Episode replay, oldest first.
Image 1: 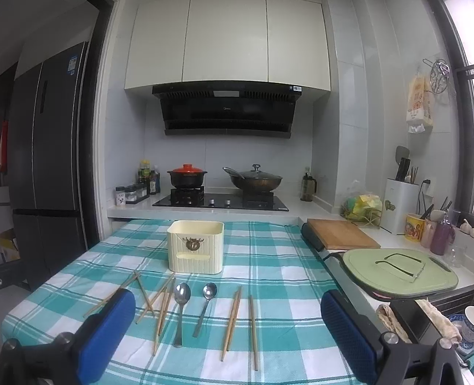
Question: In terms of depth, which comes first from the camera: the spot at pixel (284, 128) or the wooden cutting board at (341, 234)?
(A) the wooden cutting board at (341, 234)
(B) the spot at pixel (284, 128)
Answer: A

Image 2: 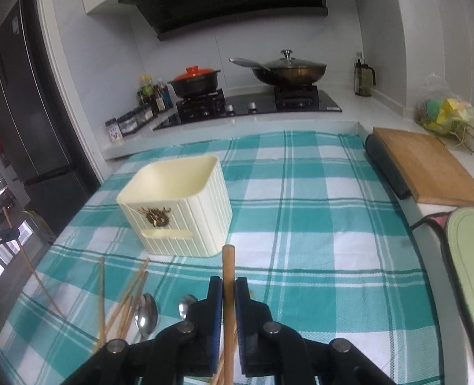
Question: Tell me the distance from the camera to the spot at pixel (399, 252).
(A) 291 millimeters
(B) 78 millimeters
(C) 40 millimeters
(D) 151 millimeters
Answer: A

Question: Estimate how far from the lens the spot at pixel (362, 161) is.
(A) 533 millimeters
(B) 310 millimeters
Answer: A

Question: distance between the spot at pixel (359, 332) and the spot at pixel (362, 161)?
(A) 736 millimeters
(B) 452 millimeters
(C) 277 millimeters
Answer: B

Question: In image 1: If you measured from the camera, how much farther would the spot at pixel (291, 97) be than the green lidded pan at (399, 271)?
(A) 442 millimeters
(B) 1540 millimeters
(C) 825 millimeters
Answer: C

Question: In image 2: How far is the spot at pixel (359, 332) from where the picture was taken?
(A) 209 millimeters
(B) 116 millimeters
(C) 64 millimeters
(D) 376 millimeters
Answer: A

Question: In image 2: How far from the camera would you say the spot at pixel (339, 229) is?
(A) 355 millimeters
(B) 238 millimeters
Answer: A

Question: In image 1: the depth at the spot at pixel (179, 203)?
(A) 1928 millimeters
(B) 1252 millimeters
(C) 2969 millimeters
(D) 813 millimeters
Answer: B

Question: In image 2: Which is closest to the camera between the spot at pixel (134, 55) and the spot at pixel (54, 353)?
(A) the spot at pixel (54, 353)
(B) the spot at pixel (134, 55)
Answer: A

